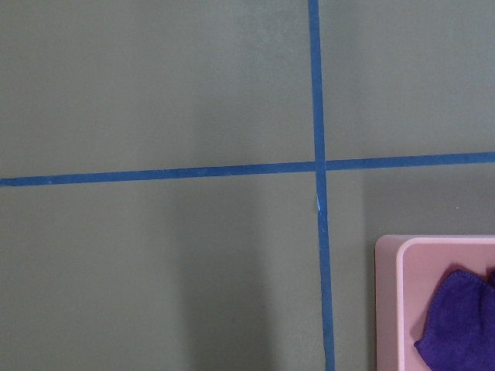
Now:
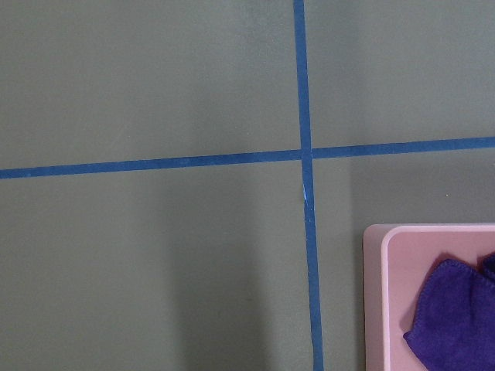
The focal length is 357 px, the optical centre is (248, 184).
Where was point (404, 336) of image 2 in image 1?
[414, 345]
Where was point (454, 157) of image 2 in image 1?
[464, 170]
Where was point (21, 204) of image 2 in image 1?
[42, 210]
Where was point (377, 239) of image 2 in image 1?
[391, 250]
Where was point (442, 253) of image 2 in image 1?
[452, 264]
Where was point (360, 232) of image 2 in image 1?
[373, 242]
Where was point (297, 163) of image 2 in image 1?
[311, 175]
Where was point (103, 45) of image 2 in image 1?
[125, 59]
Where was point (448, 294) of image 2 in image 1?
[458, 304]
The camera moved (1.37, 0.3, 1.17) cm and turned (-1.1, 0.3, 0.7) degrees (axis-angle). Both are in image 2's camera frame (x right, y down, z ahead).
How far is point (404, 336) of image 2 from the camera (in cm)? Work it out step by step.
Match in image 1: (414, 345)
Lens distortion: small
Corrected for the turn = (414, 345) rotated by (1.1, -0.3, -0.7) degrees = (412, 334)
Disparity in x = 412 − 404 = 8 px, too small to triangulate
Depth ≈ 32.5 cm
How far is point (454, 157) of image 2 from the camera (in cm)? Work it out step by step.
Match in image 1: (464, 170)
Lens distortion: small
Corrected for the turn = (464, 170) rotated by (1.1, -0.3, -0.7) degrees = (461, 161)
Disparity in x = 461 − 454 = 7 px, too small to triangulate
Depth ≈ 33.3 cm
